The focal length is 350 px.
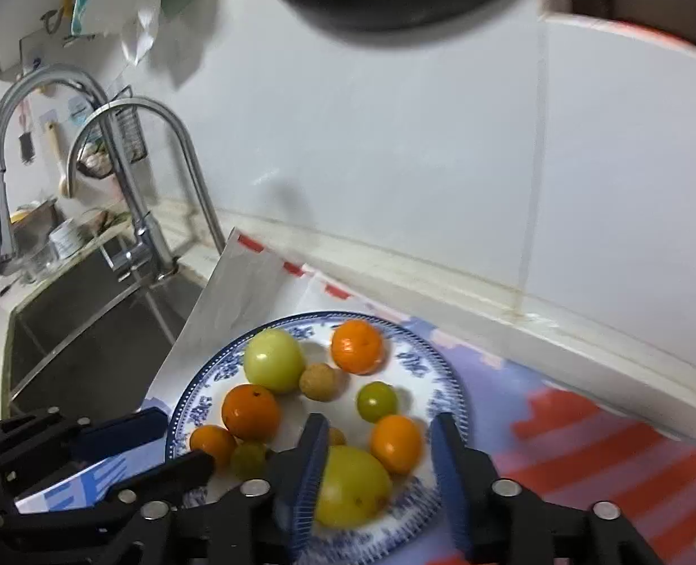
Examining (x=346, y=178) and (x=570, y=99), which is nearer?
(x=570, y=99)

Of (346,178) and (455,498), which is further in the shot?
(346,178)

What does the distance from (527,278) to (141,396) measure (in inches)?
15.24

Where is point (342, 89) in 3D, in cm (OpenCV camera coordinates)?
(-0.7, -14.7, 23.4)

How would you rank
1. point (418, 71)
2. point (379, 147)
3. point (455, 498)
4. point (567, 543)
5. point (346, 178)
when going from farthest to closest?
point (346, 178), point (379, 147), point (418, 71), point (455, 498), point (567, 543)

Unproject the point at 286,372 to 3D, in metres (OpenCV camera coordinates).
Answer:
(-0.044, 0.063, 0.238)

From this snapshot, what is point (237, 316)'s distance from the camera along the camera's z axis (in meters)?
0.305

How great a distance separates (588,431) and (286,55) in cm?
37.2

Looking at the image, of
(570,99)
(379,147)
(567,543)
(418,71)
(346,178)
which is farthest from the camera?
(346,178)

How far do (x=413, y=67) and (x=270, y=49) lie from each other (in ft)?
0.476

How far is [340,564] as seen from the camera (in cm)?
14.0

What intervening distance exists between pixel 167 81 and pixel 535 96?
0.478 m

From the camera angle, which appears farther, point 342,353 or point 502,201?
point 342,353

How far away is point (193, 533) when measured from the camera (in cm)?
6.0

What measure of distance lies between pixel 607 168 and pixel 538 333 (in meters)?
0.125

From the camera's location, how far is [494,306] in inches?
9.50

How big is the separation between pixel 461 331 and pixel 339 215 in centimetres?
14.9

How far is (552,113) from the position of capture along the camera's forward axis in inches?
5.86

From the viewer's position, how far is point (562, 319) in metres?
0.208

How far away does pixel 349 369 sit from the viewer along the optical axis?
252 millimetres

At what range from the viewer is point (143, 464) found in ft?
0.715

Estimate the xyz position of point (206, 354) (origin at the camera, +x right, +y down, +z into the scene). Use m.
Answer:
(-0.129, 0.061, 0.290)

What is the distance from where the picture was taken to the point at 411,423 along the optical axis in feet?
0.633
